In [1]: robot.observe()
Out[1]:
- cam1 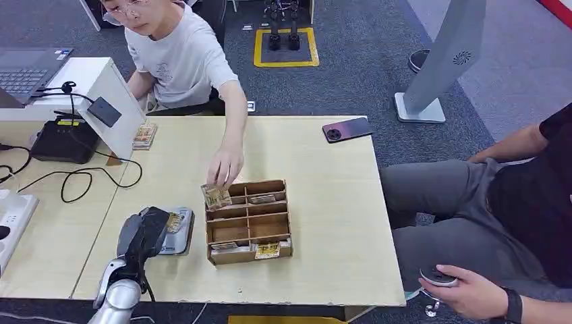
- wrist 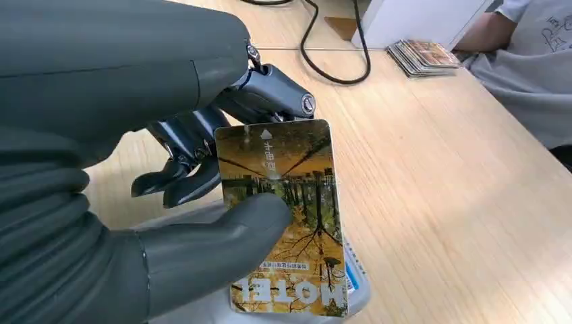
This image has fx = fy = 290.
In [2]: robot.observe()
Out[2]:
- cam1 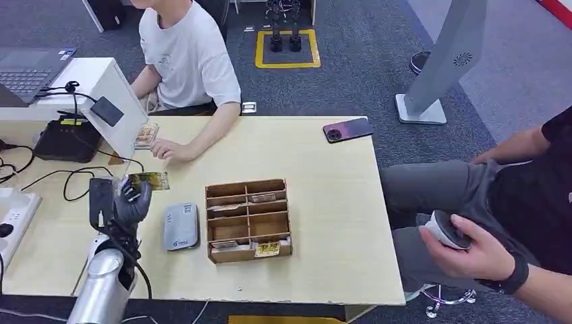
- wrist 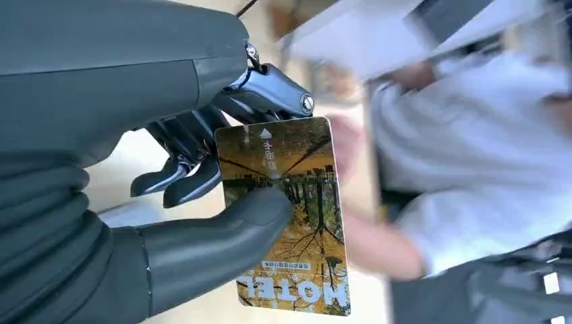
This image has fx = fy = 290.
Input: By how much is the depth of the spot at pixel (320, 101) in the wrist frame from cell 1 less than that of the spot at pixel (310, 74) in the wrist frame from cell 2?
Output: 8.3 cm
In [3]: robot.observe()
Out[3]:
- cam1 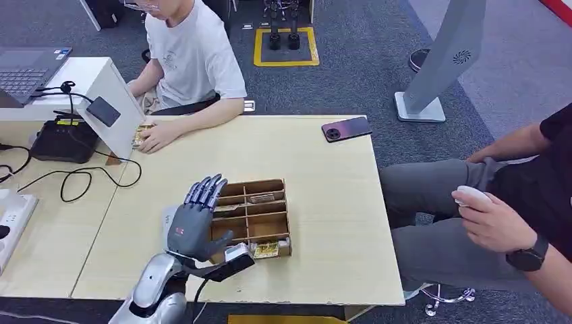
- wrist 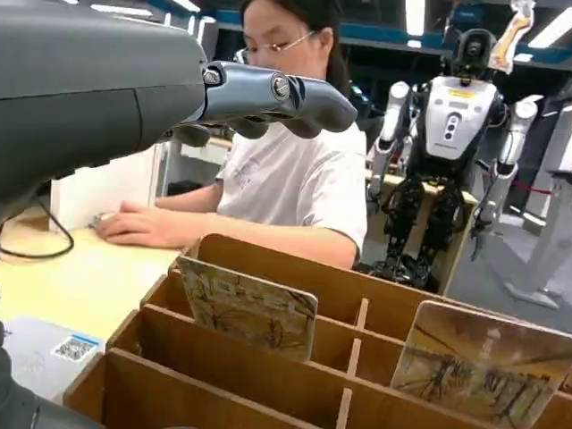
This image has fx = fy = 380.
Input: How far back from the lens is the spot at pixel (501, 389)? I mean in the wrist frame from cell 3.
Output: 14.7 cm
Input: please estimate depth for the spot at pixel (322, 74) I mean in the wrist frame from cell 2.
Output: 33.5 cm
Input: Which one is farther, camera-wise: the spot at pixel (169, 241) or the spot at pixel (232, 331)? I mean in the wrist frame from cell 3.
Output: The spot at pixel (169, 241)
